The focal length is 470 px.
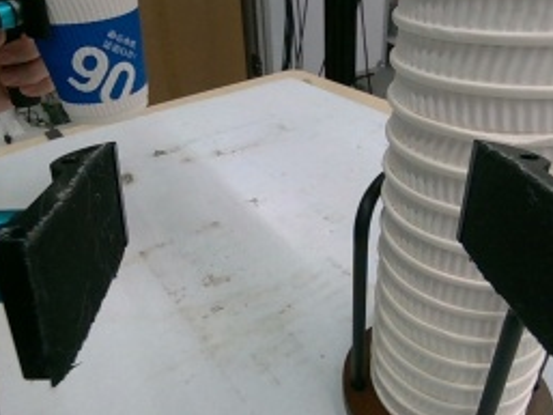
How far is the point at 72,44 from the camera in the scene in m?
0.271

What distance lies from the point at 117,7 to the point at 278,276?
8.46 inches

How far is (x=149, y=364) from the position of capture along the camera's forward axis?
11.57 inches

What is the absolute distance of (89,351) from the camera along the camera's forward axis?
0.304 metres

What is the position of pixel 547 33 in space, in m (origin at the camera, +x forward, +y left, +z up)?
(0.128, -0.074, 0.047)

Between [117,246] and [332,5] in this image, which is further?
[332,5]

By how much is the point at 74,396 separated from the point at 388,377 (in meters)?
0.183

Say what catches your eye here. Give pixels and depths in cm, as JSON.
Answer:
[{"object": "held cup", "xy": [91, 39], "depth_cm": 27.2}]

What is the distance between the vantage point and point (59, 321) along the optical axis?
7.6 cm

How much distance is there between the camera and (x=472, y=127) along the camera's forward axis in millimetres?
149

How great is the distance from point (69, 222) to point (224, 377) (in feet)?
0.742

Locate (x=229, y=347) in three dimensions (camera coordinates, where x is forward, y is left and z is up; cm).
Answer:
(30.2, 3.1, -9.0)

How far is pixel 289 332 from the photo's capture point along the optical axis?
1.019ft

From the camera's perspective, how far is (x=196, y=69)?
2.030m

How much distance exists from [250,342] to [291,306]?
4.1cm

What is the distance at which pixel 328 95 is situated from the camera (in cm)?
68.9

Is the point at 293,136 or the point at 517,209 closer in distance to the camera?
the point at 517,209
